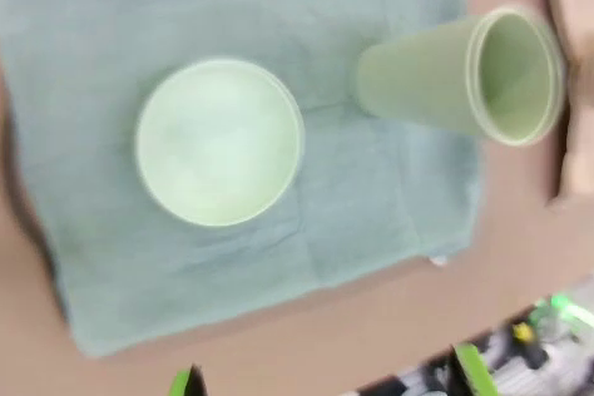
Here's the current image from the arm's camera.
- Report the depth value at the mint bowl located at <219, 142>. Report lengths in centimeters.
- 34.3 cm
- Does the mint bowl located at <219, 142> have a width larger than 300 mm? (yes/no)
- No
